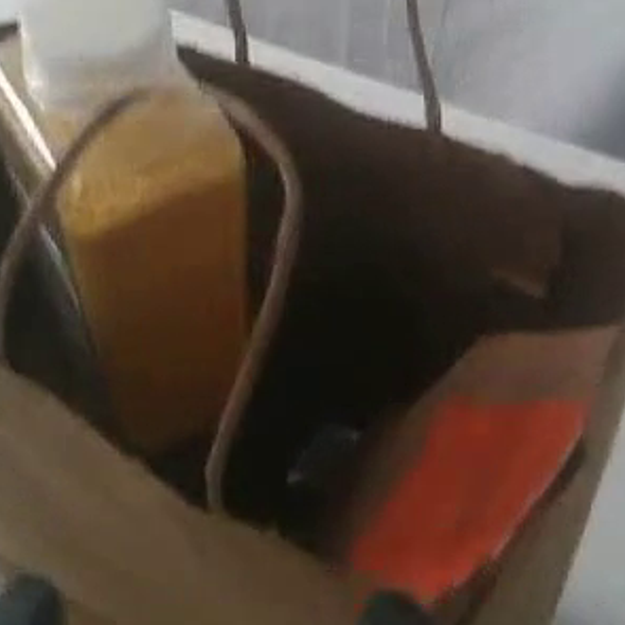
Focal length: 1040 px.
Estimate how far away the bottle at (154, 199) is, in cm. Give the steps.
Real size ≈ 5.7 cm
Endpoints: (48, 243), (242, 163)
Size in the image = √((242 - 48)² + (243 - 163)²) = 210 px
Depth = focal length · real size / size in the image = 1040 · 5.7 / 210 = 28.2 cm
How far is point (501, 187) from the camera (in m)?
0.308
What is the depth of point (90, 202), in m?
0.272
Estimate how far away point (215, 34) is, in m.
0.774
